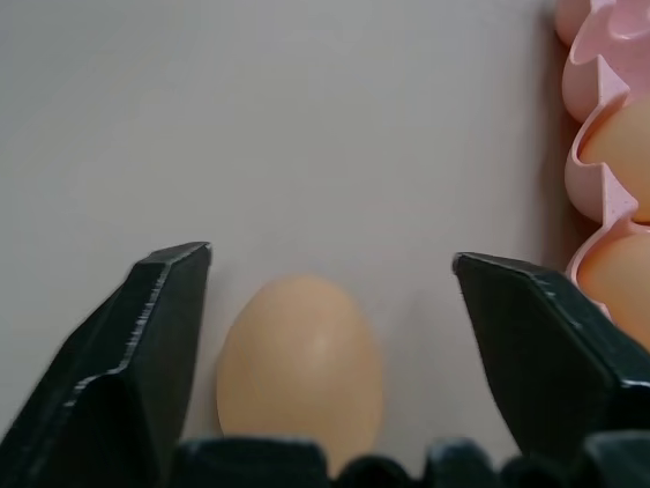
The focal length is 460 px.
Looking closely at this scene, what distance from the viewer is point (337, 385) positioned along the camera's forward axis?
0.095 meters

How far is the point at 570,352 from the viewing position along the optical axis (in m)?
0.064

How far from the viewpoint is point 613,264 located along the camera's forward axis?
133mm

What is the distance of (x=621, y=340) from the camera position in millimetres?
63

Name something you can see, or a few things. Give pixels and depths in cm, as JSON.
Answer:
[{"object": "loose eggs", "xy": [299, 363], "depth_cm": 9.3}, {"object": "egg carton", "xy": [587, 105], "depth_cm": 16.9}]

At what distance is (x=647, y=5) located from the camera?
198 millimetres

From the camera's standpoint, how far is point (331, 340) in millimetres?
98

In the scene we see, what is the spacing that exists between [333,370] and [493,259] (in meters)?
0.040

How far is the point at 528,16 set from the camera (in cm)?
21.1

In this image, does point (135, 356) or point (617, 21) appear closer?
point (135, 356)

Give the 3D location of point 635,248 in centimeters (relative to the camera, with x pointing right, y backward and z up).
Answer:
(8.7, -13.2, -0.1)

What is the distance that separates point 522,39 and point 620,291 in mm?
128

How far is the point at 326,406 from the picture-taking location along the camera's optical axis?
93 millimetres

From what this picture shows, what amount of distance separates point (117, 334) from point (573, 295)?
6.7 cm

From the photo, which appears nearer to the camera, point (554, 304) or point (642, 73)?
point (554, 304)

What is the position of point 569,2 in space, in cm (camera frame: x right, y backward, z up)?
(10.3, -19.4, 10.2)

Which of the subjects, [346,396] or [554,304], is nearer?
[554,304]
